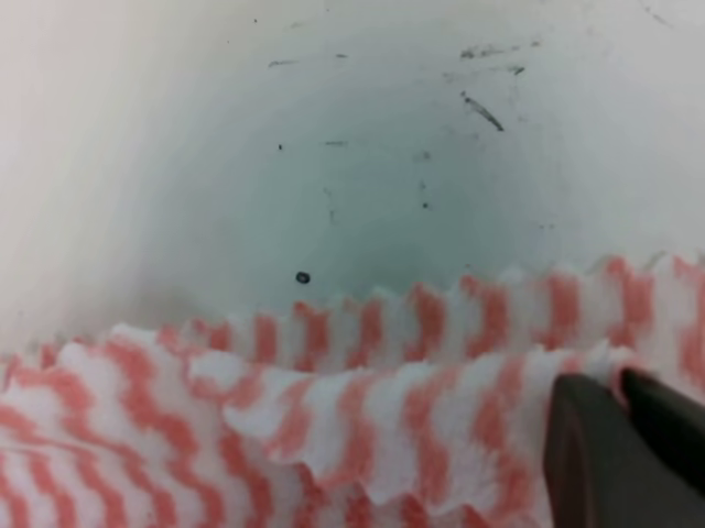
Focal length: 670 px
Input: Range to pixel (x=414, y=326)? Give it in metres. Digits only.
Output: 0.154
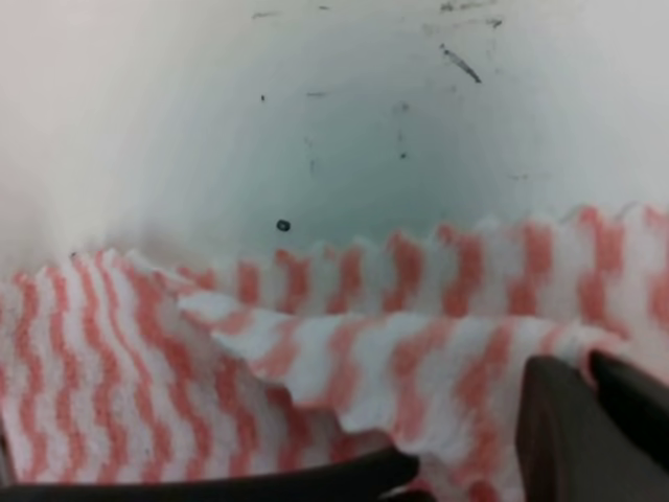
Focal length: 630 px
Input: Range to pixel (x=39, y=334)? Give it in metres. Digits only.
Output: 0.179
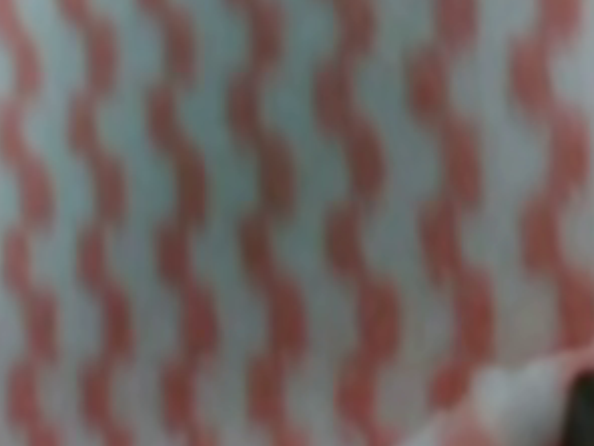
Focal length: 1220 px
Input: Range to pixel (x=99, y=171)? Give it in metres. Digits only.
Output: 0.179
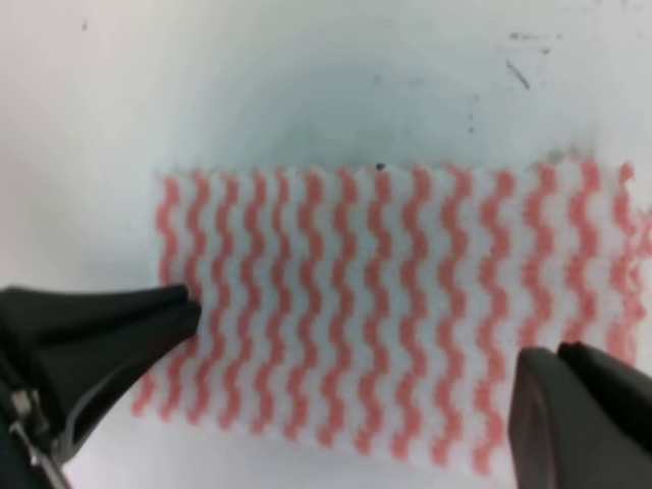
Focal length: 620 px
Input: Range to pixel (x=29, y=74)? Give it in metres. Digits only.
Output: 0.309
